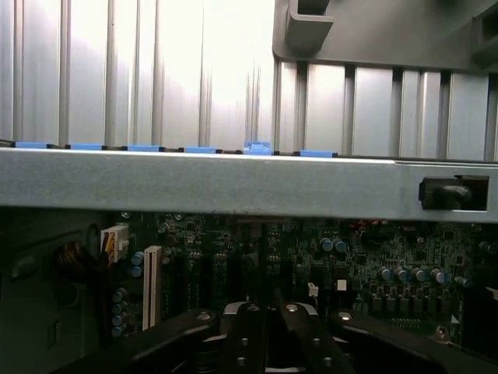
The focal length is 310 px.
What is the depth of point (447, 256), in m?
0.235
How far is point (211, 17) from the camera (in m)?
0.251
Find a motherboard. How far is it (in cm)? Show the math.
Location: (401, 273)
Endpoints: (112, 275), (473, 278)
Size in pixels = √((473 − 112)² + (278 − 275)²) = 361 px
Actual size ≈ 28.0 cm
Distance from the camera = focal length × actual size ÷ size in pixels = 310 × 28.0 ÷ 361 = 24.0 cm
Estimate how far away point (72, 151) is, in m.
0.086
